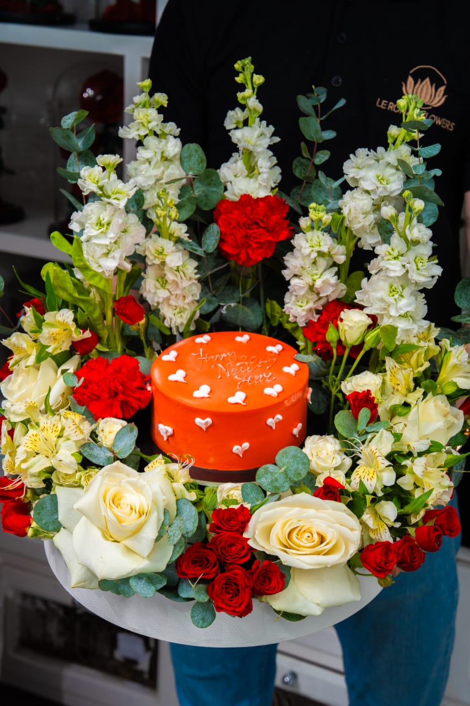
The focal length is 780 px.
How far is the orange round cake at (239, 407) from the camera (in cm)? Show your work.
Edges: (152, 406), (307, 406)
Real size ≈ 15.0 cm
Size in the image = 307 - 152 = 155 px
Distance = focal length · real size / size in the image = 780 · 15.0 / 155 = 75.5 cm
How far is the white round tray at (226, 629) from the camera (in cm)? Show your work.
Edges: (44, 551), (380, 589)
Real size ≈ 29.4 cm
Size in the image = √((380 - 44)² + (589 - 551)²) = 338 px
Distance = focal length · real size / size in the image = 780 · 29.4 / 338 = 67.8 cm
